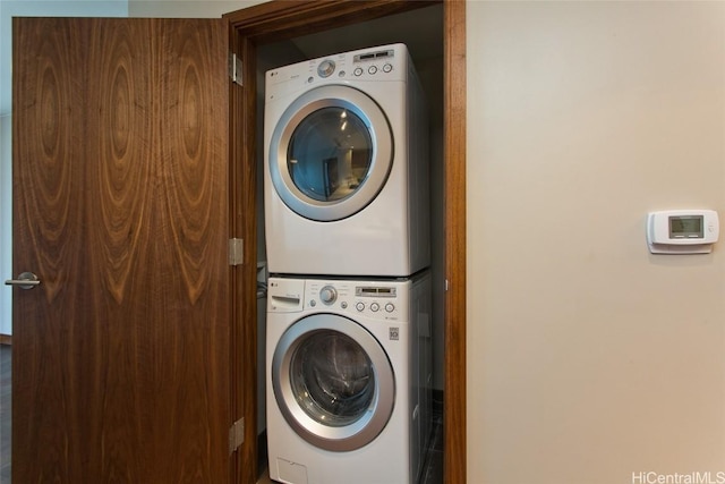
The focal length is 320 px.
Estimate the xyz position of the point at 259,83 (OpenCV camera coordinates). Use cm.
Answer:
(-54, -84, 168)

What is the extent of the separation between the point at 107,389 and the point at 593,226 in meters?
1.85

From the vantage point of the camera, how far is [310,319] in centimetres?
131

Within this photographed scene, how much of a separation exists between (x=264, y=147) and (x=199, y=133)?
26cm

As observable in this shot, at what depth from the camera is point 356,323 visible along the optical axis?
1.24m

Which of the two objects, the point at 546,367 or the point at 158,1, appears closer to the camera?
the point at 546,367

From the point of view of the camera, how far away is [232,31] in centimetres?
135

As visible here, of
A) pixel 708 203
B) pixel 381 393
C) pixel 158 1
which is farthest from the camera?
pixel 158 1

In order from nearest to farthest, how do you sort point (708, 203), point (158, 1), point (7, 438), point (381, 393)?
point (708, 203)
point (381, 393)
point (158, 1)
point (7, 438)

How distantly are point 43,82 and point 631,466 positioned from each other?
243 cm

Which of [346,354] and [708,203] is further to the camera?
[346,354]

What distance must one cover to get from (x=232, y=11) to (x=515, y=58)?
115 cm

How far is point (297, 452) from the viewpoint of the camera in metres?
1.35

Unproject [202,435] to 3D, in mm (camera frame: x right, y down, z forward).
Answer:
(-651, 787, 1292)

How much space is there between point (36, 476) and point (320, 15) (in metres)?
2.19

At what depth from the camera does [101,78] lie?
127 cm

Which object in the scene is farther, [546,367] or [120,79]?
[120,79]

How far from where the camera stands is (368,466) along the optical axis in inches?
48.8

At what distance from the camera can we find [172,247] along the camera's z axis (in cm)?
128

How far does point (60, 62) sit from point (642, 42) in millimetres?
2032

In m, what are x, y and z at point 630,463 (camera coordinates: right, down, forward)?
(0.77, 0.63, 0.91)

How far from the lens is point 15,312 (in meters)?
1.28

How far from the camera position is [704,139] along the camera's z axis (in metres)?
0.86
